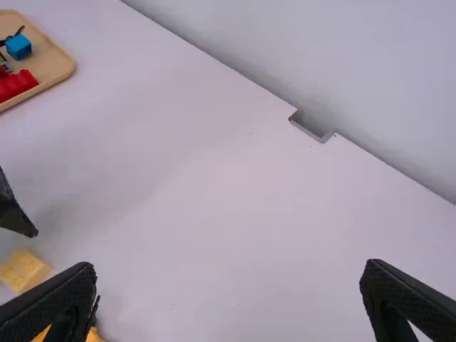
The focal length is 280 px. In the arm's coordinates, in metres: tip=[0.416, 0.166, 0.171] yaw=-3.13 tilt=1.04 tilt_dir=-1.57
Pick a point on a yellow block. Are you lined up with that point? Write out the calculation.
Yellow block: pixel (25, 271)
Going straight down, the gripper lands at: (231, 331)
Gap right in the picture: about -0.208 m
Gap up in the picture: about 0.052 m
Picture right, in the arm's axes = (cos(yaw), sin(yaw)) = (cos(-3.13), sin(-3.13)) = (-1.000, -0.012)
Picture up, in the arm's axes = (-sin(yaw), cos(yaw)) = (0.012, -1.000)
Move = gap right * picture right + gap up * picture up = -0.208 * (-1.000, -0.012) + 0.052 * (0.012, -1.000) = (0.209, -0.050) m
Target = tip + move = (0.416, 0.166) + (0.209, -0.050) = (0.625, 0.116) m
Distance to move = sqrt(0.209^2 + (-0.050)^2) = 0.215 m
Lined up (within 0.02 m)? 0.215 >= 0.02, so no
